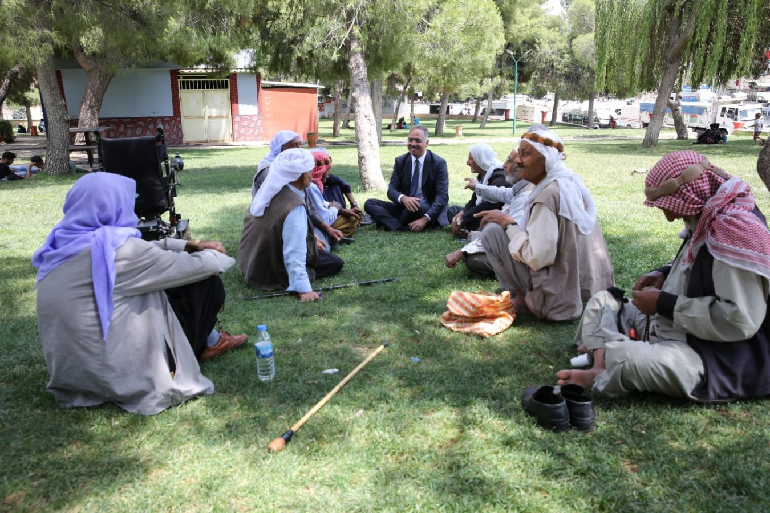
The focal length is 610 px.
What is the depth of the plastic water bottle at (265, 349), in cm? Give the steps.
Edge pixels: (262, 324), (266, 381)
True size across the view ≈ 33.9 cm
Size in the image = √((266 - 262)² + (381 - 324)²) = 57 px
Depth = focal length × true size / size in the image = 610 × 33.9 / 57 = 362.8 cm
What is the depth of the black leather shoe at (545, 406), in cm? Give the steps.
Edge pixels: (523, 408), (567, 408)
True size across the view ≈ 21.9 cm
Size in the image = 567 - 523 = 44 px
Depth = focal length × true size / size in the image = 610 × 21.9 / 44 = 303.6 cm
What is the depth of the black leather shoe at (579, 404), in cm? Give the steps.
Edge pixels: (571, 383), (587, 431)
True size across the view ≈ 24.4 cm
Size in the image = √((587 - 571)² + (431 - 383)²) = 51 px
Depth = focal length × true size / size in the image = 610 × 24.4 / 51 = 291.8 cm
